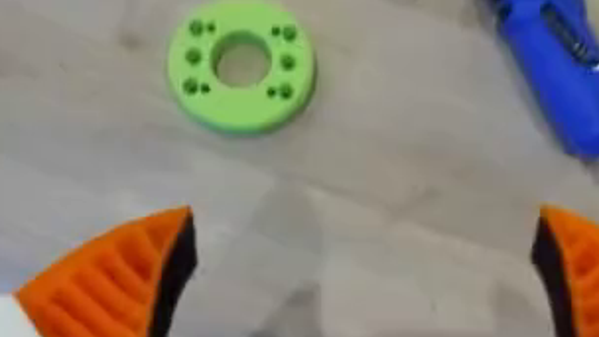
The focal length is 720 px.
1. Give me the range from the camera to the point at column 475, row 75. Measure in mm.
472
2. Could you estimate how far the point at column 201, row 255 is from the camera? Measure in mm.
450
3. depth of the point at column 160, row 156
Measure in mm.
463
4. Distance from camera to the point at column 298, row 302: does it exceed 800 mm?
no
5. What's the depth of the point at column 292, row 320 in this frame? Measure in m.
0.440
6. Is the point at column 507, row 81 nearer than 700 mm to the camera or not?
yes
